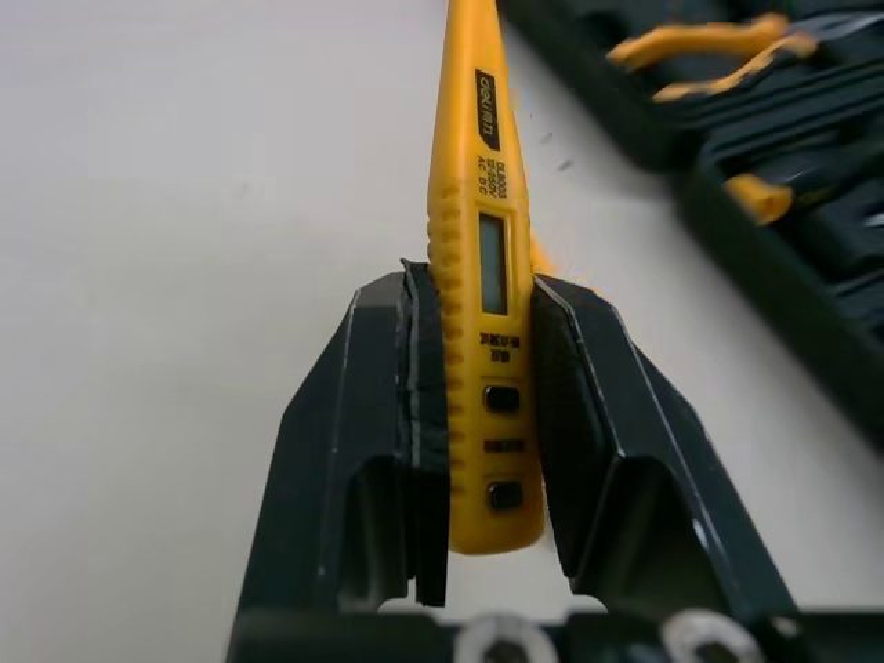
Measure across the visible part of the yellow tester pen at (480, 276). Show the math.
Actual size ~ 1.7 cm
Endpoints: (432, 280), (534, 272)
Apparent size = sqrt((534 - 432)**2 + (280 - 272)**2) = 102 px
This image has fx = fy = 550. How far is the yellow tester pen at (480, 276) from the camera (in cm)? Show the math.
Depth = focal length * actual size / apparent size = 550 * 1.7 / 102 = 9.2 cm
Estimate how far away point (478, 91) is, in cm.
9.9
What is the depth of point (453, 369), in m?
0.08
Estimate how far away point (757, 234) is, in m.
0.20
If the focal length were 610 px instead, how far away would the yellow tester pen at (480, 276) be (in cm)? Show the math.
Depth = focal length * actual size / apparent size = 610 * 1.7 / 102 = 10.2 cm
